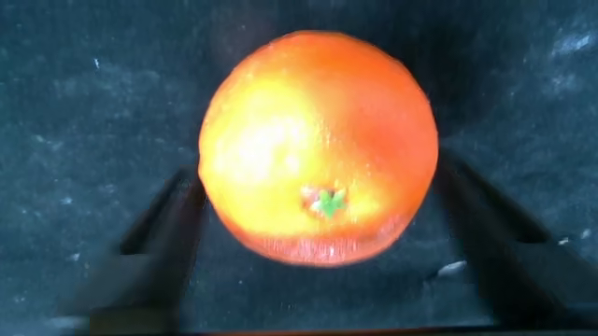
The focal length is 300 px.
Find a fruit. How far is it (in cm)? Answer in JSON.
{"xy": [319, 135], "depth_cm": 7.1}
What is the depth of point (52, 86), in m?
0.113
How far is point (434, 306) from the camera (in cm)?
19.5
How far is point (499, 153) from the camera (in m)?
0.138
